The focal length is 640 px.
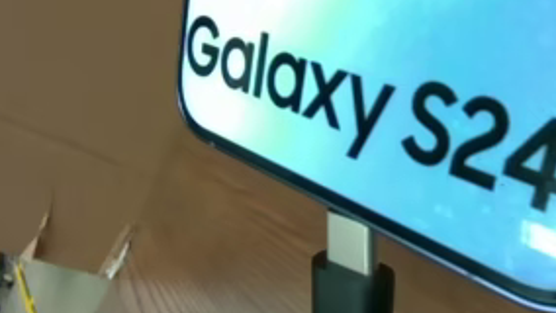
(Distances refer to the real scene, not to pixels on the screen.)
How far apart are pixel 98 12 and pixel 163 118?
14.9 cm

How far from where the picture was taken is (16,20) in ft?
2.333

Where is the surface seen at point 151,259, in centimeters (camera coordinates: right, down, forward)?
(-15.2, 12.8, 80.5)

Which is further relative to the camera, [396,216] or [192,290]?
[192,290]

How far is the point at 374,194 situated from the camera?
73mm

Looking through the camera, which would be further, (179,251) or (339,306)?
(179,251)

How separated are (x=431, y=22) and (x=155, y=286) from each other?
74.4 cm

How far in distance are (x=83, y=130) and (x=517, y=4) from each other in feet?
2.510

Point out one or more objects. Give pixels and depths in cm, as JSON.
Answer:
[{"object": "phone", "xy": [468, 18], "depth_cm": 6.3}]

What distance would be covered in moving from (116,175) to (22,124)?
125mm

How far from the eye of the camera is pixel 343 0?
75mm

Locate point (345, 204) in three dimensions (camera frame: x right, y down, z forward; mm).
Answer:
(8, 6, 77)

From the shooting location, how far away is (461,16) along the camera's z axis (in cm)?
6.4

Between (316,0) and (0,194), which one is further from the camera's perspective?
(0,194)

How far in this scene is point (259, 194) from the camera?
2.231 feet

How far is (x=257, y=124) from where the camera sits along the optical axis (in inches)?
3.48

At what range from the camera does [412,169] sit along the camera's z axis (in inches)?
2.70

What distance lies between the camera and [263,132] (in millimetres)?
88
